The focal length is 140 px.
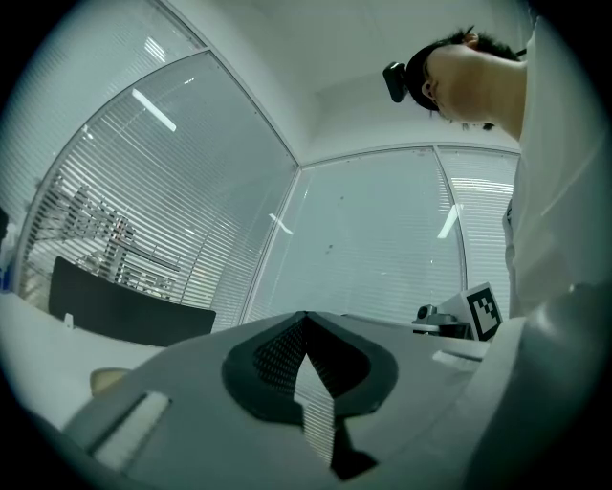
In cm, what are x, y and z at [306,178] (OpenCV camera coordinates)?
(0.6, -53.9, 115.9)

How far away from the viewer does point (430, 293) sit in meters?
0.480

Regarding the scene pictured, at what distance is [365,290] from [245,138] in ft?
3.665

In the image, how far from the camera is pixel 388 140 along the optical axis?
0.910 metres

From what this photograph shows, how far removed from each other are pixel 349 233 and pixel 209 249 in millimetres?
749

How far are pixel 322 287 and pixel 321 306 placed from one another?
0.314 ft

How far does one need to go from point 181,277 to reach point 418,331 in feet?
2.737

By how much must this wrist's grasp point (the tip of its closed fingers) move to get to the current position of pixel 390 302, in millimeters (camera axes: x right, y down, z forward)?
(359, 209, 436)

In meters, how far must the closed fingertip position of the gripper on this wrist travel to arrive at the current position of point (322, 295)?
0.629

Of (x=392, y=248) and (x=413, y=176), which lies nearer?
(x=392, y=248)

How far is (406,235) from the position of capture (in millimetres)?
624

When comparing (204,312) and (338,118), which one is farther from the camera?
(338,118)

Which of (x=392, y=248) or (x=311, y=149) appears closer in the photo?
(x=392, y=248)

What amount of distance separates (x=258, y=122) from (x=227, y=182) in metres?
0.536

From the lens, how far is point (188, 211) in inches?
22.39

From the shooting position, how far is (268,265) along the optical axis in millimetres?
936

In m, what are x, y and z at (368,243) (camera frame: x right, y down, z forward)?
(0.320, 0.007, 0.701)

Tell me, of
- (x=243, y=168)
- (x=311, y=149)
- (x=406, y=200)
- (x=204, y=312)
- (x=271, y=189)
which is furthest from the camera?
(x=311, y=149)

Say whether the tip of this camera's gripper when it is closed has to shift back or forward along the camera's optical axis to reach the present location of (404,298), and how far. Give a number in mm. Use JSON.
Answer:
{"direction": "forward", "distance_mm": 418}

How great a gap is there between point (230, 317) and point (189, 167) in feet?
2.788

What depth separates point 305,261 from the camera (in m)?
0.822

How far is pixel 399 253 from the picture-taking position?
613 millimetres

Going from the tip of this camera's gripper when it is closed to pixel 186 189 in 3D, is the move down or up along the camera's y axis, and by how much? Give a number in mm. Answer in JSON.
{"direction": "up", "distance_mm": 300}

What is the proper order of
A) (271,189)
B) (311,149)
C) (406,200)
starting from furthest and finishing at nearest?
(311,149)
(271,189)
(406,200)

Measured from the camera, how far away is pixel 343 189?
927 millimetres

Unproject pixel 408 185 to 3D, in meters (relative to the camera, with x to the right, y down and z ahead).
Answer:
(0.611, -0.339, 0.719)

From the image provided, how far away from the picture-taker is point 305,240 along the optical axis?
0.886m
